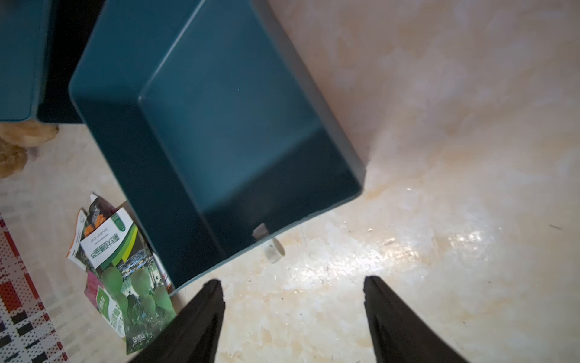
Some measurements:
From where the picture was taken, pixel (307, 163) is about 7 inches away.
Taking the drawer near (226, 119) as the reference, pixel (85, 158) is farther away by 4 inches.
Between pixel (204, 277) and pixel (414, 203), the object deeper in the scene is pixel (204, 277).
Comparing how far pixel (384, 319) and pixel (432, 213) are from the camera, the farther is pixel (432, 213).
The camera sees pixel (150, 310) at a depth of 12 inches.
